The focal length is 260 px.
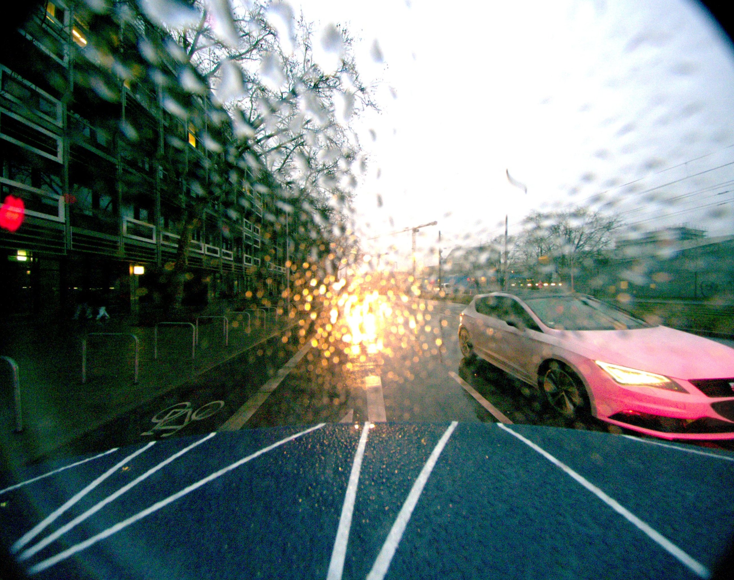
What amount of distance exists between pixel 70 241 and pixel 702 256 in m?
57.5

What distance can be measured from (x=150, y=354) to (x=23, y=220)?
8.82m

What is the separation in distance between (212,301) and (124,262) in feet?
30.2

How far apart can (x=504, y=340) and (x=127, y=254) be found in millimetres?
18301

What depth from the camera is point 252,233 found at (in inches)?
1214

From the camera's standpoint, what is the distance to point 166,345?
8.07m

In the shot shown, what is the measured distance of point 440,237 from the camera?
37.9m

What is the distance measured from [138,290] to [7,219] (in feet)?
25.5

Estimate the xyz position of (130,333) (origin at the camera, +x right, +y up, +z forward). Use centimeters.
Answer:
(-915, -156, 990)

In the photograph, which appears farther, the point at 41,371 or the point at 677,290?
the point at 677,290

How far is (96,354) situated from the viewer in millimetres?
6863

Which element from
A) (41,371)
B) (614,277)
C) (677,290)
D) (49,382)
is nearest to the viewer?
(49,382)

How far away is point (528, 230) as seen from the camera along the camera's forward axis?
56806mm

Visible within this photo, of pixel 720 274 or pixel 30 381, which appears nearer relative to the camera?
pixel 30 381

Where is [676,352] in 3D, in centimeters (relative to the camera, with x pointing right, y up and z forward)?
(338, -65, 283)

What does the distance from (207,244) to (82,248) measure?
12.2m

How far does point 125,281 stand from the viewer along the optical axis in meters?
15.8

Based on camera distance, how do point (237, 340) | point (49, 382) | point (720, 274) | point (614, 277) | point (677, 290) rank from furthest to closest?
point (614, 277)
point (677, 290)
point (720, 274)
point (237, 340)
point (49, 382)

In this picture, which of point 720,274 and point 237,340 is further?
point 720,274

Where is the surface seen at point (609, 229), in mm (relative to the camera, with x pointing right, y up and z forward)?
(52024, 13580, 55600)

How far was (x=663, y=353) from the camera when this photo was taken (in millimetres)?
2787

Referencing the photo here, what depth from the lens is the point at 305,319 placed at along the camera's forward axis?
1572 cm

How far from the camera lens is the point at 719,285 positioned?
98.2ft
